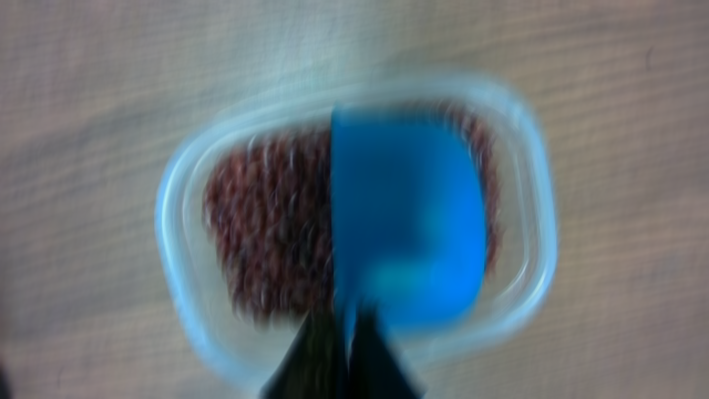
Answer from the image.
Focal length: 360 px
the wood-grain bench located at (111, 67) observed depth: 7.6 inches
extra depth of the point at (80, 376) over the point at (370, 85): 3.0 inches
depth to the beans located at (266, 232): 6.3 inches
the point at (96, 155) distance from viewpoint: 7.9 inches
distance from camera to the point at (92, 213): 8.1 inches
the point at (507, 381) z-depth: 9.5 inches
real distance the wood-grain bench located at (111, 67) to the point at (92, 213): 3.3 inches
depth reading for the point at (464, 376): 9.4 inches
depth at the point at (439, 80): 5.6 inches
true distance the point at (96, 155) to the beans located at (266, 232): 4.7 inches
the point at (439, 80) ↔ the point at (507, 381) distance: 8.3 inches
